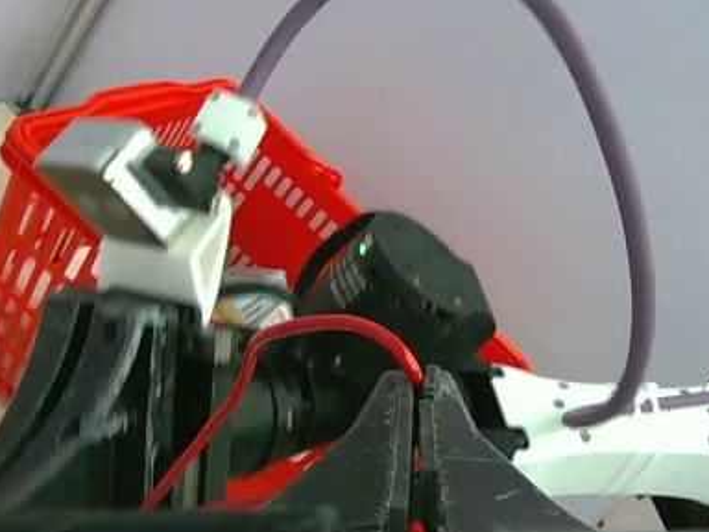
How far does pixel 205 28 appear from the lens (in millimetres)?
867

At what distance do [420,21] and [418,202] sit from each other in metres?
0.196

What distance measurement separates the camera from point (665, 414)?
39.7 centimetres

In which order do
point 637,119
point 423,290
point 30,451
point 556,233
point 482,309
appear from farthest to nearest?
point 556,233 → point 637,119 → point 482,309 → point 423,290 → point 30,451

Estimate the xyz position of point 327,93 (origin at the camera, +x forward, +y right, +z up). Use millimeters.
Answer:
(834, -29, 196)

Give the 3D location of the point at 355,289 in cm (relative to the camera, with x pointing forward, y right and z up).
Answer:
(28.7, 0.1, -0.9)

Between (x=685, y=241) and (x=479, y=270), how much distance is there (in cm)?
22.8

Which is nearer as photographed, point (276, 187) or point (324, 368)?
point (324, 368)

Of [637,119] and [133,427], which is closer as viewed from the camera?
[133,427]

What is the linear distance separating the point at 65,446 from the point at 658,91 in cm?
65.7

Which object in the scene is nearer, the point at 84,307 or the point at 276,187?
the point at 84,307

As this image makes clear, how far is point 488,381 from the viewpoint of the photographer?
375 millimetres

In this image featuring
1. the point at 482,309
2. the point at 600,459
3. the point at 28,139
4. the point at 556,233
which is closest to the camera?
the point at 482,309

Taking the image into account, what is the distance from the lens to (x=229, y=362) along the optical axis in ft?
0.853

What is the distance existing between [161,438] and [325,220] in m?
0.528

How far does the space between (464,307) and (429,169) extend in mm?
538

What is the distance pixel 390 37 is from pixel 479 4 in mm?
102

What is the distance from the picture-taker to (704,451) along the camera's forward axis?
1.265ft

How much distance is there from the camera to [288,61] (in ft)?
2.751

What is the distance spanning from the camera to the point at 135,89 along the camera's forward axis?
0.631 m

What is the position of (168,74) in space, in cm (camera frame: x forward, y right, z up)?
(90.4, -22.4, 23.1)

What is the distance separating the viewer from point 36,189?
0.497 m

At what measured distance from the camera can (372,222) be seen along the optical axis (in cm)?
29.5
